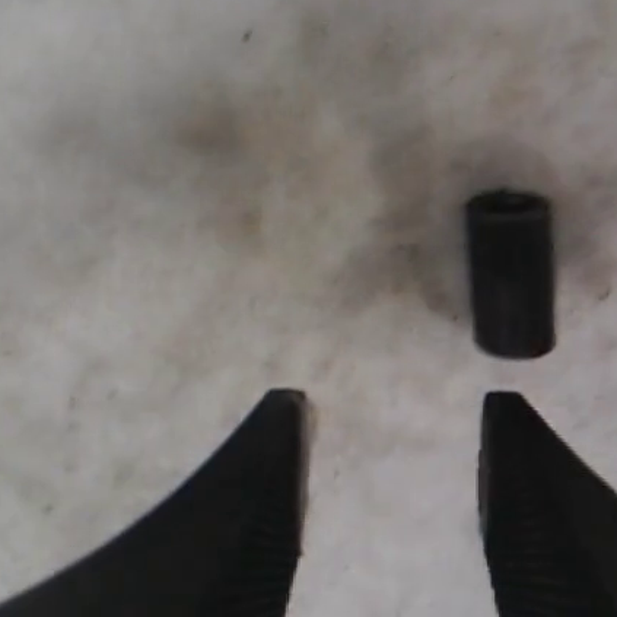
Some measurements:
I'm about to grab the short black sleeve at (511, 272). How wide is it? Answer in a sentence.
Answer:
Measured across, the short black sleeve at (511, 272) comes to 1.8 centimeters.
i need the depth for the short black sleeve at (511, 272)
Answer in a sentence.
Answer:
The distance between the camera and the short black sleeve at (511, 272) comes out to 14.6 centimeters.
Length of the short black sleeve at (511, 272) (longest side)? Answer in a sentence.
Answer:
Measured end to end, the short black sleeve at (511, 272) is approximately 3.6 centimeters.
